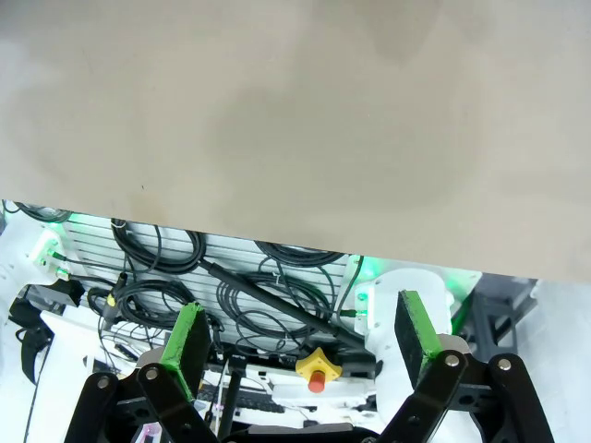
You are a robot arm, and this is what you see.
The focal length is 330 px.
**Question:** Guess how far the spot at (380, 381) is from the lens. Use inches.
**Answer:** Roughly 17.6 in.

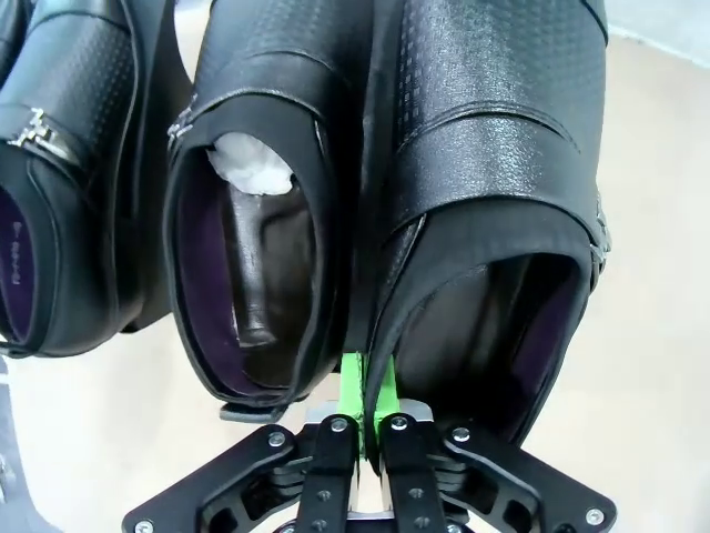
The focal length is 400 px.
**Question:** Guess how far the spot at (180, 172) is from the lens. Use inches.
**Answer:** Roughly 5.2 in.

